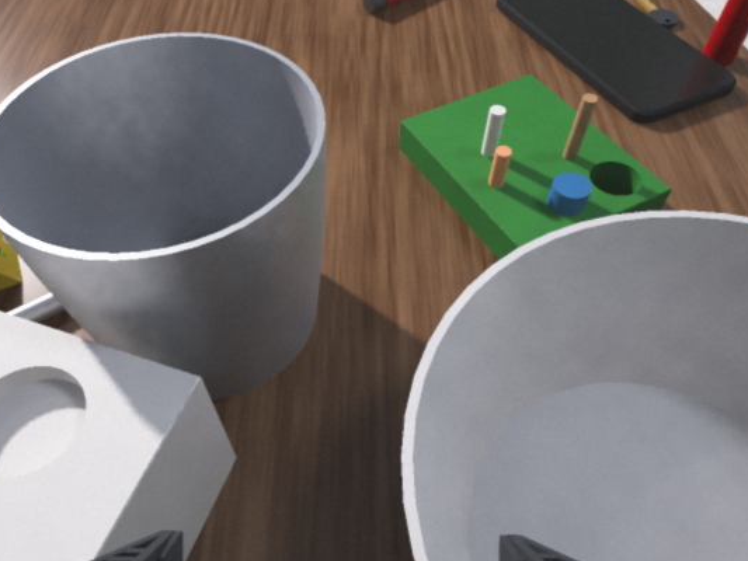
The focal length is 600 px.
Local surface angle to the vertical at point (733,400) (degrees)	20
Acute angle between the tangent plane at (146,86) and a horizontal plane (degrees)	87
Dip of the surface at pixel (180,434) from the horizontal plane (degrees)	90
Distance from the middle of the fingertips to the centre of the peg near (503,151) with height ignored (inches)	8
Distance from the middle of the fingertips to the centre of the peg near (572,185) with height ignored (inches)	8
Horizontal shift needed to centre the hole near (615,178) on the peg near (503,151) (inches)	2
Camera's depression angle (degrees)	51
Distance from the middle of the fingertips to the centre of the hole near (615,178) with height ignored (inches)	9
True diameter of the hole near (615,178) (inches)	1
